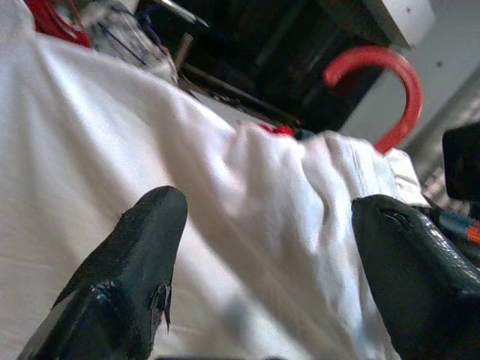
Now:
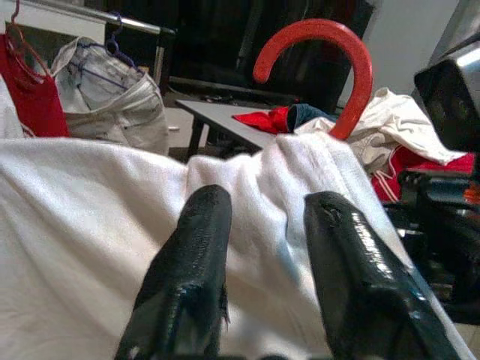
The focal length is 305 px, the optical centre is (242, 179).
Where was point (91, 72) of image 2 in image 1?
[114, 37]
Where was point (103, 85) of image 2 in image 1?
[123, 53]
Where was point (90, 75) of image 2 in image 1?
[112, 39]
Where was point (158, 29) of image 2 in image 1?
[193, 17]
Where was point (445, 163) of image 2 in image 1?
hidden
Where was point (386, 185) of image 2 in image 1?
hidden
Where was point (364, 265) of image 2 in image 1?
on the gripper
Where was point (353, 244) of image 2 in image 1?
on the gripper
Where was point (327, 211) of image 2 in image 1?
on the gripper
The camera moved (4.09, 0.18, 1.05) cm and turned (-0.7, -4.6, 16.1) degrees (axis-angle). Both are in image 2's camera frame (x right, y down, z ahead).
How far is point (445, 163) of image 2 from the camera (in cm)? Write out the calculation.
Same point in image 1: hidden, so can't triangulate
Depth ≈ 60.0 cm
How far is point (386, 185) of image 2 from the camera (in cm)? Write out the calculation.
Same point in image 1: hidden, so can't triangulate
Depth ≈ 62.7 cm
